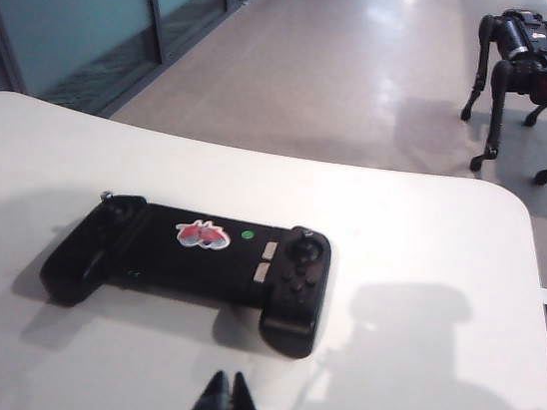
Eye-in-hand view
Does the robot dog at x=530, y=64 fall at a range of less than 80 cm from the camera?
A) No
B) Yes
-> A
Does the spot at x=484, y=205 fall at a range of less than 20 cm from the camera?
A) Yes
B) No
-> B
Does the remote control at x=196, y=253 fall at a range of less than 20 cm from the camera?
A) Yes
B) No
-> B
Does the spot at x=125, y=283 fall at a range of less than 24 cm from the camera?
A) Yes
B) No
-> B
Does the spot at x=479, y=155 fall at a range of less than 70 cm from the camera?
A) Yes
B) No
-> B
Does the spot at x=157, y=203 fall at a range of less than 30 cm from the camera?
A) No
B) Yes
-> A
